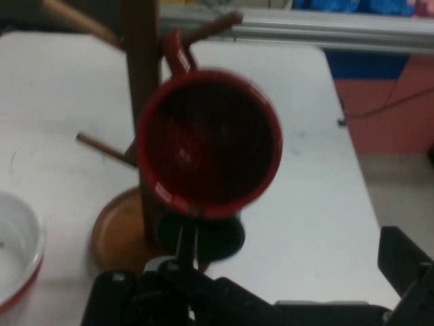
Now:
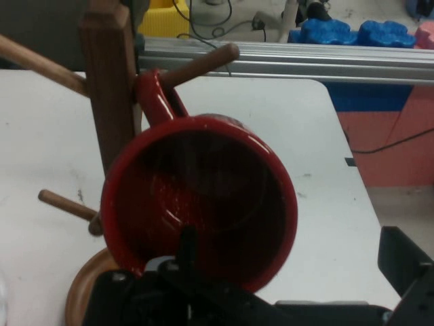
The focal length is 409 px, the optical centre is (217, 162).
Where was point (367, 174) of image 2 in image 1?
[363, 140]
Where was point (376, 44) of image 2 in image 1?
[375, 13]
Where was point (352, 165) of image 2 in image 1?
[344, 125]
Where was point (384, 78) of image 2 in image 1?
[382, 46]
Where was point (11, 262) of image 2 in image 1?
[42, 201]
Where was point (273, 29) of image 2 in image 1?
out of view
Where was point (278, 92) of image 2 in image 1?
[279, 57]
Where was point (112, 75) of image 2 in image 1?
[145, 35]
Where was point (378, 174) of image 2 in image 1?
[374, 141]
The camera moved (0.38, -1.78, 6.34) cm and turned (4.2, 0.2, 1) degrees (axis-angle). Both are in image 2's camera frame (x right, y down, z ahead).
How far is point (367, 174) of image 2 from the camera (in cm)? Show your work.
Same point in image 1: (363, 140)
Lens distortion: small
Without the rotation = (363, 140) rotated by (-4.2, -0.2, -1) degrees = (361, 167)
Parallax in y = 167 - 174 = -7 px, too small to triangulate
Depth: about 130.7 cm
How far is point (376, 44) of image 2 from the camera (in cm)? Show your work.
Same point in image 1: (375, 13)
Lens distortion: small
Without the rotation = (375, 13) rotated by (-4.2, -0.2, -1) degrees = (367, 44)
Parallax in x = 367 - 376 = -9 px, too small to triangulate
Depth: about 100.6 cm
